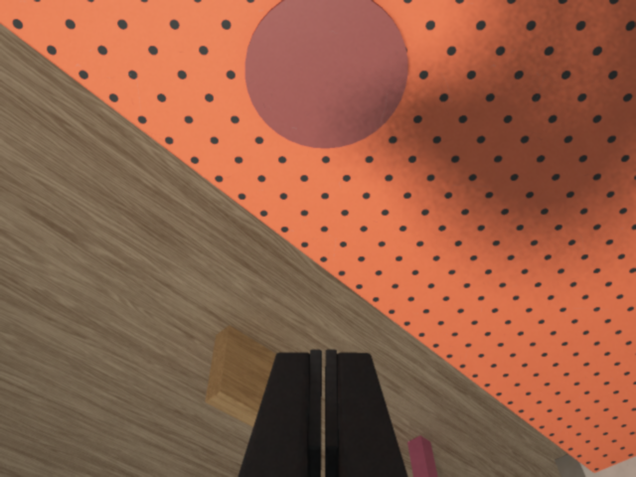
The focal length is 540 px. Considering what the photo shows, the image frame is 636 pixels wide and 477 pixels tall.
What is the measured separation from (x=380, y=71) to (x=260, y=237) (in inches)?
48.91

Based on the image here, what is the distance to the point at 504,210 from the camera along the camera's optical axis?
16.47 inches

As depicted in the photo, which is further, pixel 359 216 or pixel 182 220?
pixel 182 220

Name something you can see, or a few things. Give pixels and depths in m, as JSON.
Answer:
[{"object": "coaster", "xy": [326, 71], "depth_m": 0.342}]

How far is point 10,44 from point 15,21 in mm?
1067

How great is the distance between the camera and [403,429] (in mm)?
2196

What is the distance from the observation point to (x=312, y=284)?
1686mm

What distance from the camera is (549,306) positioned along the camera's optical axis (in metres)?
0.486

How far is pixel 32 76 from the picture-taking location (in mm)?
1254

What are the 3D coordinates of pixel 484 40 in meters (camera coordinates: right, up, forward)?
(0.104, 0.124, 0.337)

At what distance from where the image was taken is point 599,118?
0.372m

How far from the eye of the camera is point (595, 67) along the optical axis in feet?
1.147

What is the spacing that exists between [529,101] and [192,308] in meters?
1.513

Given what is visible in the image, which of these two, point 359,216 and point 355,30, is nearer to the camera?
point 355,30

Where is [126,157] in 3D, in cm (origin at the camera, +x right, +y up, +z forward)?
(-49.6, 21.0, 139.3)

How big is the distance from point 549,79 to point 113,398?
6.656ft

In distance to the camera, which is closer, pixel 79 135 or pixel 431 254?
pixel 431 254

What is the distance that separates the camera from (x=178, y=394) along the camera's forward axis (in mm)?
2010
